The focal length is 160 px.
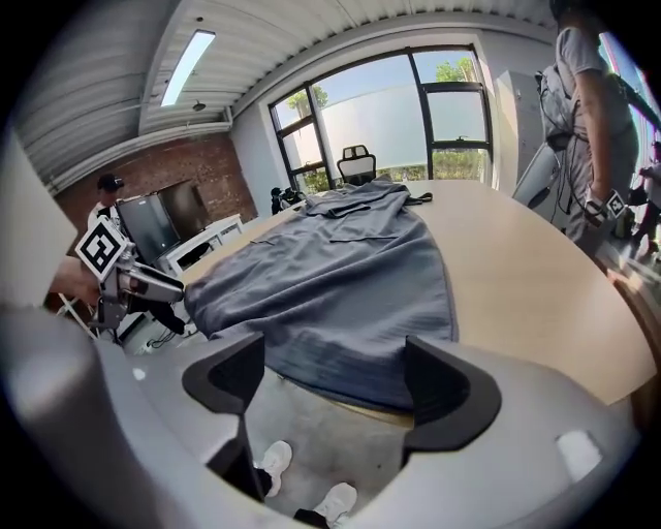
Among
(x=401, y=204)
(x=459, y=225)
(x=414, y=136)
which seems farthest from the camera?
(x=414, y=136)

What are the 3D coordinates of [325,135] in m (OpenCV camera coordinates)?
(-0.179, -2.032, 2.142)

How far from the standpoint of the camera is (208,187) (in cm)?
226.3

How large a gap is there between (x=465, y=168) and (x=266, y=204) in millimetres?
3595

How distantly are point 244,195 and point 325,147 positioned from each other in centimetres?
204.3

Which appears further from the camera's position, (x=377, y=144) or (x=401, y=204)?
(x=377, y=144)

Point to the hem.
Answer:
[341,363]

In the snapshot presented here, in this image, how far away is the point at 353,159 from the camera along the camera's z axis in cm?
174.4

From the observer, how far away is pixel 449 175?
1749 millimetres

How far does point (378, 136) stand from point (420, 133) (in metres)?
0.604

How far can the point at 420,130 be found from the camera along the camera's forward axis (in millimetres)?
1592

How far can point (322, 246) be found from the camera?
278mm

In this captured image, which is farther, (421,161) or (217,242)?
(217,242)

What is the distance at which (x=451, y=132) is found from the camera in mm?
1414

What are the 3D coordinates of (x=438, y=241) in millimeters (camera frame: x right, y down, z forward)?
(165, -30, 225)

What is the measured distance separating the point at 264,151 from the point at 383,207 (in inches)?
121.33

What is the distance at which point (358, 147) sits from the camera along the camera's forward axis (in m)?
1.678

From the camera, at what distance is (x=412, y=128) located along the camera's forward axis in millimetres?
1623
